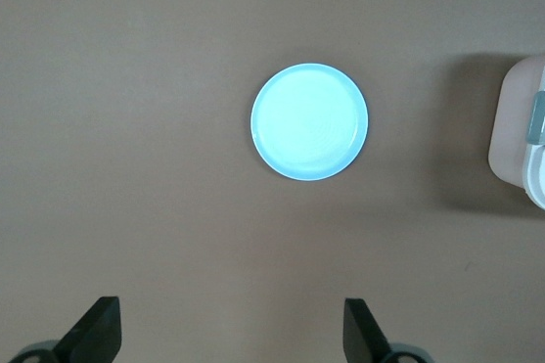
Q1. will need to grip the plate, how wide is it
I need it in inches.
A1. 7.3

